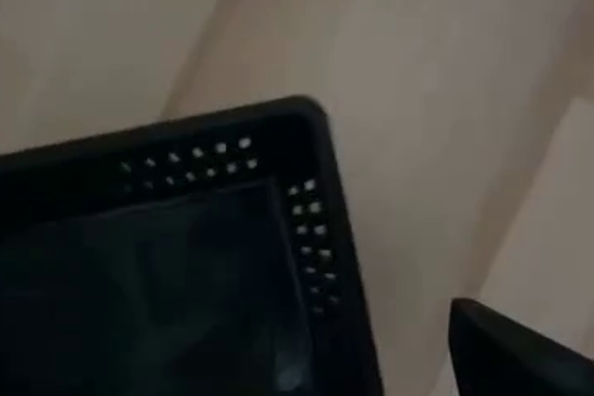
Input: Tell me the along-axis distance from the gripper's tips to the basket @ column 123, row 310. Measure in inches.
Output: 2.9 inches.
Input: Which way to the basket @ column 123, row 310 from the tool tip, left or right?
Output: Left.
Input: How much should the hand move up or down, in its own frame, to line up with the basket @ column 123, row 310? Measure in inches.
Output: Down by 1.4 inches.
